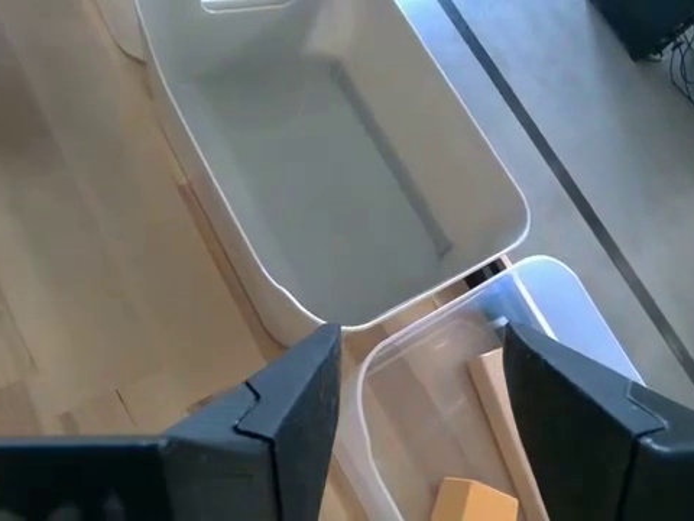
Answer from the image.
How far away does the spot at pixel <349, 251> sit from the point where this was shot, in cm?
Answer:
29
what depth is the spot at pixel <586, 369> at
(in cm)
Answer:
8
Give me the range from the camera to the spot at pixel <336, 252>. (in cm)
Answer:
29
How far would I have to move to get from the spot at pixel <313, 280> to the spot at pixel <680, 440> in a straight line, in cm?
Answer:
23
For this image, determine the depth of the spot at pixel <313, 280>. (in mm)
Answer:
280
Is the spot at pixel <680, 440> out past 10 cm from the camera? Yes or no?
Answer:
No
